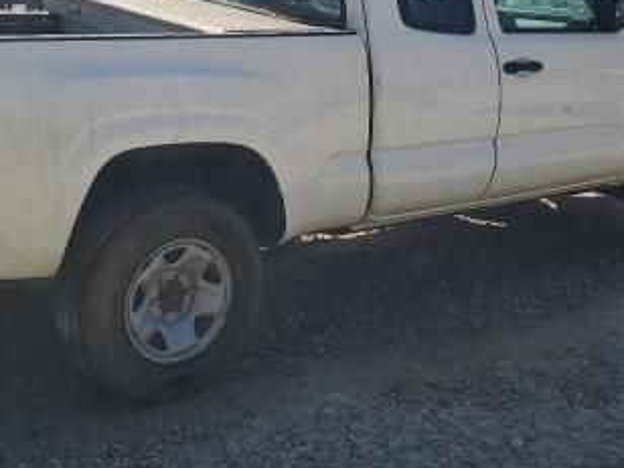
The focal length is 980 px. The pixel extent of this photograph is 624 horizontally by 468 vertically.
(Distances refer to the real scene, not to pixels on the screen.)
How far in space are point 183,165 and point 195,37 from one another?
1.85 feet

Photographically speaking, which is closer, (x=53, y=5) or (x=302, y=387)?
(x=302, y=387)

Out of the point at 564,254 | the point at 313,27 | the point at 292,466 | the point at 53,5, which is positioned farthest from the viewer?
the point at 564,254

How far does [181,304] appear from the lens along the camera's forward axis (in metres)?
4.05

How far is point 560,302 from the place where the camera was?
5.50m

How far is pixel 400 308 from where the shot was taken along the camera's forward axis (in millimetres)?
5305

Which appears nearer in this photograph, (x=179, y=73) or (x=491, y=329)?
(x=179, y=73)

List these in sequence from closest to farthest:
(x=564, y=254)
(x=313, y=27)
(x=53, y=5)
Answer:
1. (x=313, y=27)
2. (x=53, y=5)
3. (x=564, y=254)

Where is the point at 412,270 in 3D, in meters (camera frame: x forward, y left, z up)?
(5.93, -0.60, -0.21)

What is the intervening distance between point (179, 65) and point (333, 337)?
1.76 metres

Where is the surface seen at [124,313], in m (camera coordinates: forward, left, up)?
(3.81, 0.73, -0.30)

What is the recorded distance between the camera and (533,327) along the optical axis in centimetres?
514

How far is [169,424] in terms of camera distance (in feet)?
13.0

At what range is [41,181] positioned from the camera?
11.4 ft

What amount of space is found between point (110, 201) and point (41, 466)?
1009mm

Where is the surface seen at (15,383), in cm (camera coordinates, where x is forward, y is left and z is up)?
(425, 128, -64)

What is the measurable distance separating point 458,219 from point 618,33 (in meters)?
1.90

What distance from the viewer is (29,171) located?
3443 millimetres

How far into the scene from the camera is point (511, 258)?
246 inches

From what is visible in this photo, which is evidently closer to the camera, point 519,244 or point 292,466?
point 292,466

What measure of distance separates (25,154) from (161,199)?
592 mm

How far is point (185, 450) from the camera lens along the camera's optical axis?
3.77 meters

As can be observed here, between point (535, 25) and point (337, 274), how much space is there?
1.81m
